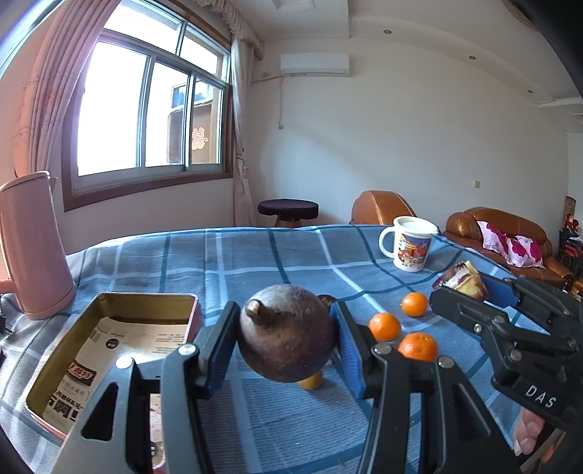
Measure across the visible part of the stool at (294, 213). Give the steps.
Physical span ≈ 57.1 cm
Edge pixels: (258, 211), (317, 215)
Span in the image = √((317 − 258)² + (215 − 211)²) = 59 px
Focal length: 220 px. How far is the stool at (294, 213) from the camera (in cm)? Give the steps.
Distance = focal length × physical span / span in the image = 220 × 57.1 / 59 = 212.9 cm
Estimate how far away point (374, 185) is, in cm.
227.2
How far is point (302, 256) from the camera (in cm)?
42.7
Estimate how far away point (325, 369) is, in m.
0.199
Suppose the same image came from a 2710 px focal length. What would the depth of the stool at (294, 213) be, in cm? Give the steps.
Distance = focal length × physical span / span in the image = 2710 × 57.1 / 59 = 2622.7 cm
